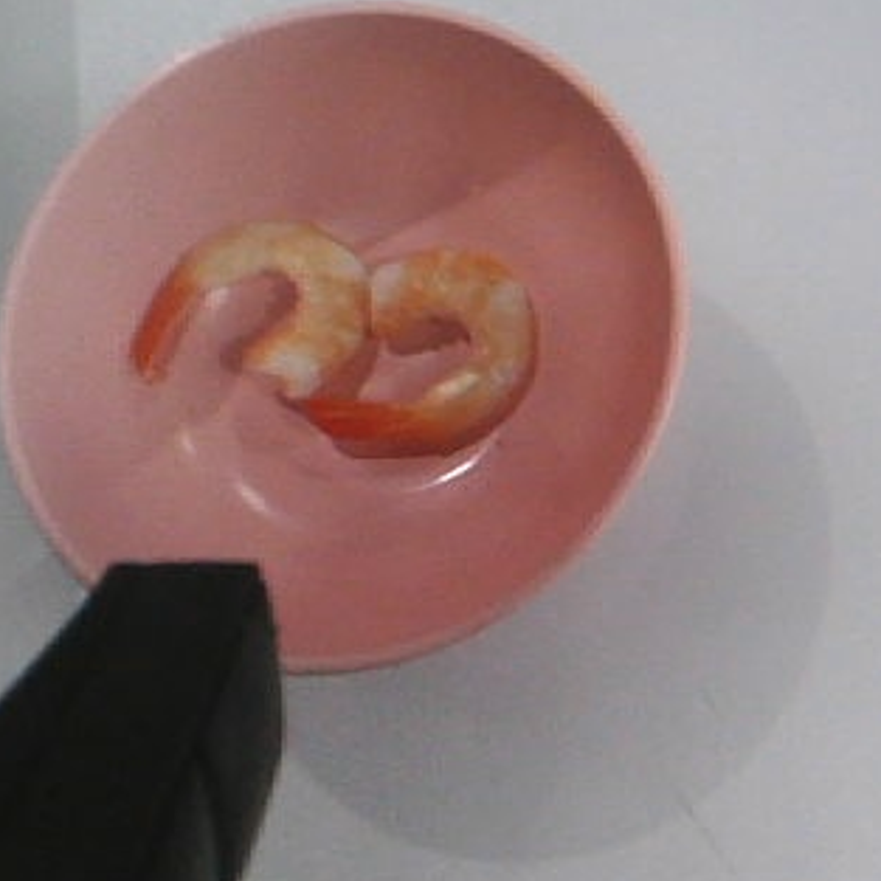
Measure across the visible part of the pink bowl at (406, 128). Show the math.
Real size: about 12.9 cm
Edges: (46, 197), (642, 458)
Apparent size = sqrt((642 - 46)^2 + (458 - 197)^2) = 651 px
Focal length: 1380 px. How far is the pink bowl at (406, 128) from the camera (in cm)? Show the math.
Depth = focal length * real size / apparent size = 1380 * 12.9 / 651 = 27.3 cm
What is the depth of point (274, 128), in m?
0.30
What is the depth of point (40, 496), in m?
0.26
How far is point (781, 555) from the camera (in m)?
0.30
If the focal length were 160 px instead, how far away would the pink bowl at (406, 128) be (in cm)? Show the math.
Depth = focal length * real size / apparent size = 160 * 12.9 / 651 = 3.2 cm
